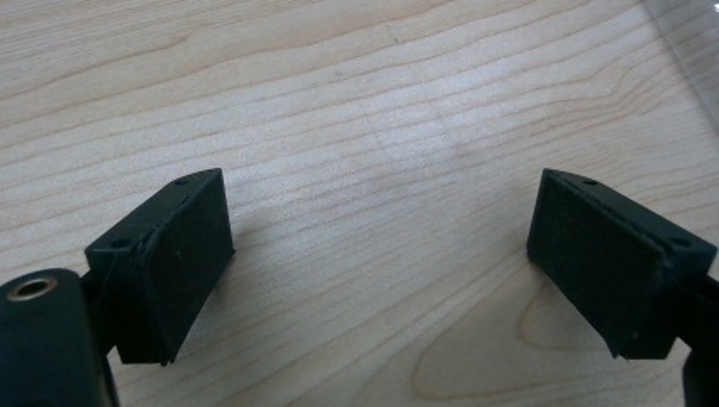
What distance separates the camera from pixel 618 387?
0.285 feet

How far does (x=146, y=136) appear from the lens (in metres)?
0.112

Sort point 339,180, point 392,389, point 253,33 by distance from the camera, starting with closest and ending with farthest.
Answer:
point 392,389
point 339,180
point 253,33

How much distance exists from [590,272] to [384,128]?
6.9 cm

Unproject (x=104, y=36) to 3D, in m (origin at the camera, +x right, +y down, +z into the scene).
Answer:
(-0.090, -0.059, 0.129)

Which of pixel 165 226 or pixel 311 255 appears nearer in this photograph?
pixel 165 226

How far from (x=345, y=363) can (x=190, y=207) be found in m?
0.051

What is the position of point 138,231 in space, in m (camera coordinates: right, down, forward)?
(-0.039, 0.005, 0.064)

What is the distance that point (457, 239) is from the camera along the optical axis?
10.2 cm

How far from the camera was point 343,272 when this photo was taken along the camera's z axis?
0.320ft

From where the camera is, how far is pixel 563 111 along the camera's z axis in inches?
4.70

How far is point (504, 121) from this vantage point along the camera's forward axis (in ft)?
0.385

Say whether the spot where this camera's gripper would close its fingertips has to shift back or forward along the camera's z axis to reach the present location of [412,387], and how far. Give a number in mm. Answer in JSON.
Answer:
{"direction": "back", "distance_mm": 21}

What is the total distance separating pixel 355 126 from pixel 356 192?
0.075ft

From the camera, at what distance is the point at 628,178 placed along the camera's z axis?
110 millimetres

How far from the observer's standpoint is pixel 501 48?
130 mm

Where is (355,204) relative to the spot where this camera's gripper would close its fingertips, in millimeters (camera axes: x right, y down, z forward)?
(-6, 5, -3)

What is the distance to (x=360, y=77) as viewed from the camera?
12.3 cm

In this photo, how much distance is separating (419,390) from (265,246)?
5.3 centimetres

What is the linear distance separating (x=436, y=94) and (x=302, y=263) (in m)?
0.070

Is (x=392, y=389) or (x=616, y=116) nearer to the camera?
(x=392, y=389)

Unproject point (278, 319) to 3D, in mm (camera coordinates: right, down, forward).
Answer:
(-20, 29, 93)

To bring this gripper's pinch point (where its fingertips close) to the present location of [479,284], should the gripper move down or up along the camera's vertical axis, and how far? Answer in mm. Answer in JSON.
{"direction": "down", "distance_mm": 26}

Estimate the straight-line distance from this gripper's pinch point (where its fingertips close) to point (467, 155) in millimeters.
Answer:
30

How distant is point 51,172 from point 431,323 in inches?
4.59

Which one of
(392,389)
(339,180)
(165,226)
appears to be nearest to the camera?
(165,226)

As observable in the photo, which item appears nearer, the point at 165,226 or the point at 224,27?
the point at 165,226
